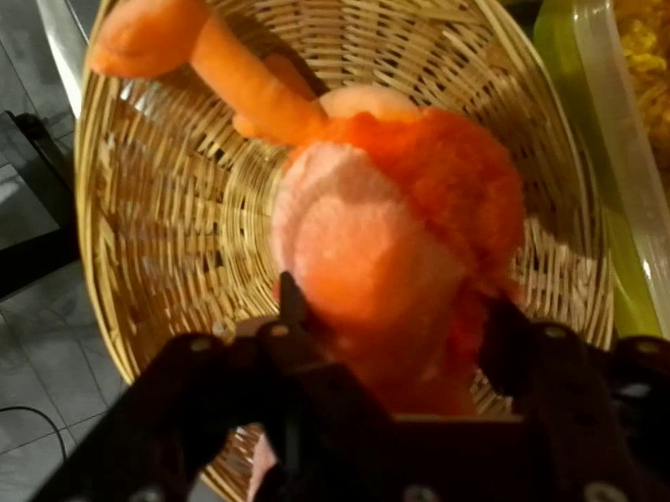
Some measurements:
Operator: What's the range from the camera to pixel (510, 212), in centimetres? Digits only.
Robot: 14.2
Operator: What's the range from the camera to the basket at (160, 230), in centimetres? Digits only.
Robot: 18.5
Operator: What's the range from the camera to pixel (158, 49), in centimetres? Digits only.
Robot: 13.6
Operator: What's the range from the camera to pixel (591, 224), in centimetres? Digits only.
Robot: 16.4
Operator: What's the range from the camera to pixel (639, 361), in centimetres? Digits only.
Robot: 11.9
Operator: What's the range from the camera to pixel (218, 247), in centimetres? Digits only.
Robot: 20.9
